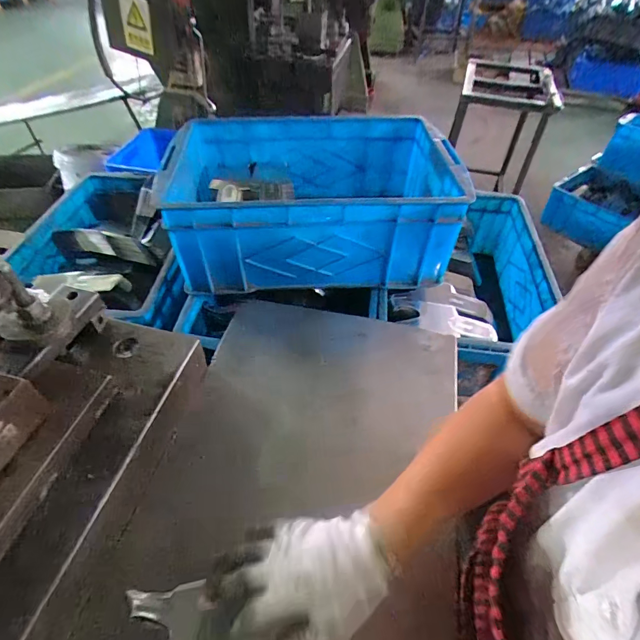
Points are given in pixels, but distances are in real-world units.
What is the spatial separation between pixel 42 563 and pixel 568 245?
6.312 feet

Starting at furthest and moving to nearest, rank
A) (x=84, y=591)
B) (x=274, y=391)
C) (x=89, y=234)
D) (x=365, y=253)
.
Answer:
(x=89, y=234) > (x=365, y=253) > (x=274, y=391) > (x=84, y=591)

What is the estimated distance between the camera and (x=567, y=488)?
0.228 meters

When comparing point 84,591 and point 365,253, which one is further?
point 365,253

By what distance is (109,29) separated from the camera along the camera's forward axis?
4.220 ft

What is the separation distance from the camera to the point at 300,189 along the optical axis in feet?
2.626

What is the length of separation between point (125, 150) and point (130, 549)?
1412 millimetres

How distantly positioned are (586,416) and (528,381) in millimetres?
90

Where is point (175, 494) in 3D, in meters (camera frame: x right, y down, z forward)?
(-0.160, 0.194, 0.428)

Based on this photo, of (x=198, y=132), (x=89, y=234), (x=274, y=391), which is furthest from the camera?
(x=89, y=234)

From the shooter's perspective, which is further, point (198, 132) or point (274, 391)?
point (198, 132)

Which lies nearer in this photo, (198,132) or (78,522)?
(78,522)

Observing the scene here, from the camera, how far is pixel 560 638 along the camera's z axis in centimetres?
21.2

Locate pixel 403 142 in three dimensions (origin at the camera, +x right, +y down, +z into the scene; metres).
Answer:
(0.166, -0.353, 0.764)

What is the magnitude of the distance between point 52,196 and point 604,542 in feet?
7.980

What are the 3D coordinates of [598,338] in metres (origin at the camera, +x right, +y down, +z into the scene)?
(0.156, 0.010, 0.217)

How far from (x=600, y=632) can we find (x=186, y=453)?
0.398 m

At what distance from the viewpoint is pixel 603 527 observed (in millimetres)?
195

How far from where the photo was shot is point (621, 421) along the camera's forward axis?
197 millimetres

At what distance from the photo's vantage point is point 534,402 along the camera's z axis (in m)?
0.312

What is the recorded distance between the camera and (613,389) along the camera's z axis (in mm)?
208

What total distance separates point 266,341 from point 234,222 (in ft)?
0.591

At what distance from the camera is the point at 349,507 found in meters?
0.440
